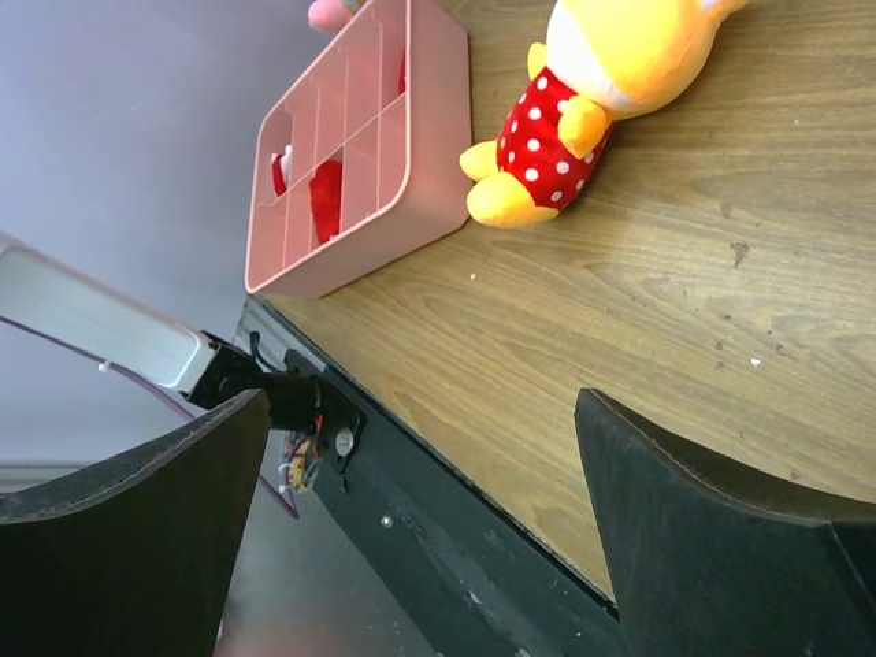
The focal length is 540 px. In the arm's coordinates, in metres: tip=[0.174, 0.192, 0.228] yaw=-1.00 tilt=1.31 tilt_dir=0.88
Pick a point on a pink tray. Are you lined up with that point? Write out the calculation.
Pink tray: at (420, 129)
Where the gripper would land if it went straight down: (730, 444)
Error right in the picture ≈ -0.166 m
Error up in the picture ≈ 0.256 m
Picture right, in the arm's axes = (cos(yaw), sin(yaw)) = (cos(-1.00), sin(-1.00)) = (0.540, -0.841)
Picture up, in the arm's axes = (-sin(yaw), cos(yaw)) = (0.841, 0.540)
Move = error right × picture right + error up × picture up = -0.166 × (0.540, -0.841) + 0.256 × (0.841, 0.540) = (0.126, 0.278) m
Target = tip + move = (0.174, 0.192) + (0.126, 0.278) = (0.300, 0.470) m
Distance to move = √(0.126² + 0.278²) = 0.305 m
Lined up (within 0.02 m)? 0.305 ≥ 0.02, so no
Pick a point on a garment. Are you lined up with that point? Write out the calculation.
Garment: at (530, 151)
Where the gripper would land if it went straight down: (730, 444)
Error right in the picture ≈ -0.068 m
Error up in the picture ≈ 0.187 m
Picture right, in the arm's axes = (cos(yaw), sin(yaw)) = (cos(-1.00), sin(-1.00)) = (0.540, -0.841)
Picture up, in the arm's axes = (-sin(yaw), cos(yaw)) = (0.841, 0.540)
Move = error right × picture right + error up × picture up = -0.068 × (0.540, -0.841) + 0.187 × (0.841, 0.540) = (0.121, 0.158) m
Target = tip + move = (0.174, 0.192) + (0.121, 0.158) = (0.295, 0.350) m
Distance to move = √(0.121² + 0.158²) = 0.199 m
Lined up (within 0.02 m)? 0.199 ≥ 0.02, so no
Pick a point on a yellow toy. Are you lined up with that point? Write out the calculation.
Yellow toy: at (616, 60)
Where the gripper would land if it went straight down: (730, 444)
Error right in the picture ≈ 0.004 m
Error up in the picture ≈ 0.201 m
Picture right, in the arm's axes = (cos(yaw), sin(yaw)) = (cos(-1.00), sin(-1.00)) = (0.540, -0.841)
Picture up, in the arm's axes = (-sin(yaw), cos(yaw)) = (0.841, 0.540)
Move = error right × picture right + error up × picture up = 0.004 × (0.540, -0.841) + 0.201 × (0.841, 0.540) = (0.171, 0.105) m
Target = tip + move = (0.174, 0.192) + (0.171, 0.105) = (0.345, 0.297) m
Distance to move = √(0.171² + 0.105²) = 0.201 m
Lined up (within 0.02 m)? 0.201 ≥ 0.02, so no
